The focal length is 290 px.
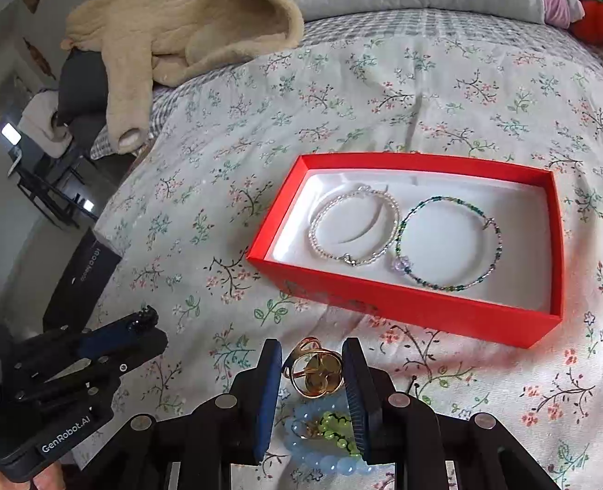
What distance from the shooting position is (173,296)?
0.845 feet

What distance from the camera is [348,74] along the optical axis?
34.6 cm

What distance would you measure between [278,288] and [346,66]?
32.5 cm

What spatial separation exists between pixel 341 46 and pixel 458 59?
0.168m

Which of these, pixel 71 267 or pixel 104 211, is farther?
pixel 104 211

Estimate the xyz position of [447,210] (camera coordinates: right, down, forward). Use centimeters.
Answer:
(8.7, -2.2, 15.6)

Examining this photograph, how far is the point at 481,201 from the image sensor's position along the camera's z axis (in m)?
0.146

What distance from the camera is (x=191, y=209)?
0.323m

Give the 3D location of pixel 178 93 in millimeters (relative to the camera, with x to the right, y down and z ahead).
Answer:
(-311, -392, 610)

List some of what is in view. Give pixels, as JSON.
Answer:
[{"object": "gold openwork ring", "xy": [314, 372]}, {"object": "pearl bracelet", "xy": [353, 226]}, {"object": "green bead bracelet", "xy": [448, 244]}, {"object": "pale blue bead bracelet", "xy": [330, 458]}]

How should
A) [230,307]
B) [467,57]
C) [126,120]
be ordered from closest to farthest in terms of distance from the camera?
[230,307]
[467,57]
[126,120]

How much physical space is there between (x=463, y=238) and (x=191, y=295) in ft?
0.739

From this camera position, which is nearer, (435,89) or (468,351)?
(468,351)

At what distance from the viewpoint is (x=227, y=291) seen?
23.4 cm

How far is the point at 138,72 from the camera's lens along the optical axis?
2.171ft

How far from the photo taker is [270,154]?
32.1 cm

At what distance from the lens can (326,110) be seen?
0.357 meters

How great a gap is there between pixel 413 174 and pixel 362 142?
112 mm
